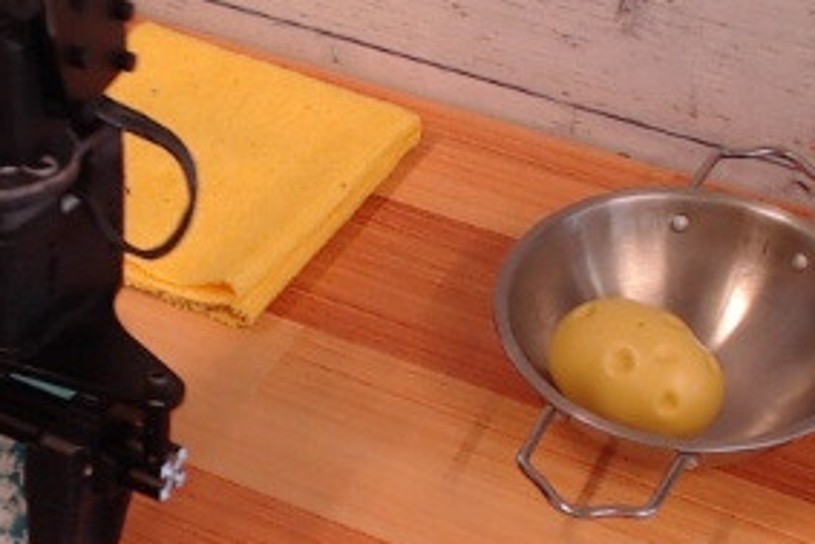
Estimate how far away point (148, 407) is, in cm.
38.3
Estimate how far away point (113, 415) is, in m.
0.40
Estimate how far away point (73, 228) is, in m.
0.39
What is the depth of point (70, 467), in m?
0.39
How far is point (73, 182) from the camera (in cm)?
37.6
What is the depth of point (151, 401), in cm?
38.5
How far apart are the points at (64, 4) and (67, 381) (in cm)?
8.7
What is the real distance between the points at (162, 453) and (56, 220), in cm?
5.7
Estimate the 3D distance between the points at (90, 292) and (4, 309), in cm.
3.1
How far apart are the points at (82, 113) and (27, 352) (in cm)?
5.9
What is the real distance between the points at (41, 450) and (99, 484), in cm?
1.7
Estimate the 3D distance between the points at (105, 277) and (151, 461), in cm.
4.8
